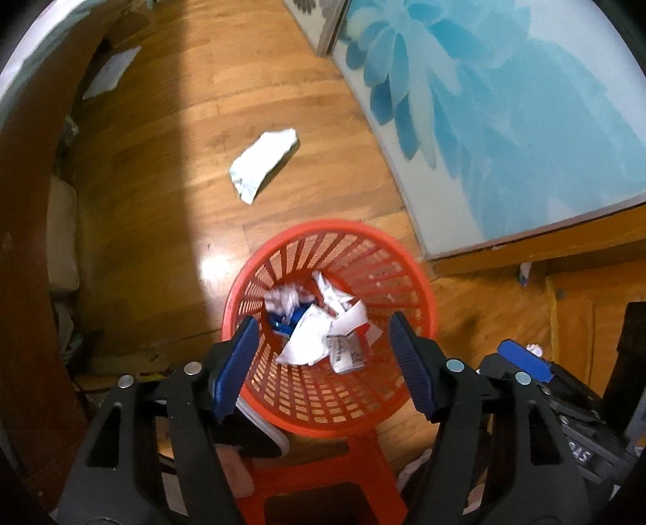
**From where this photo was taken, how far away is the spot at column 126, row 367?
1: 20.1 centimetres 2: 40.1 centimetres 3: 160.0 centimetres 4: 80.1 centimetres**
2: 40.1 centimetres

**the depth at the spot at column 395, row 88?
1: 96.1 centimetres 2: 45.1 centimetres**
2: 45.1 centimetres

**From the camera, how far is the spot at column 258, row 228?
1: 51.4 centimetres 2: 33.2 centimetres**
1: 51.4 centimetres

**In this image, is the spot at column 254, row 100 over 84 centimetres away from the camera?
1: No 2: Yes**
1: No

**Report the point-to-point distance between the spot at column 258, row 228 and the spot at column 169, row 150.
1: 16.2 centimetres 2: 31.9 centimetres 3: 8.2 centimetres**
2: 31.9 centimetres

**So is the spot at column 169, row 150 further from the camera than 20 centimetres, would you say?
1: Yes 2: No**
1: Yes

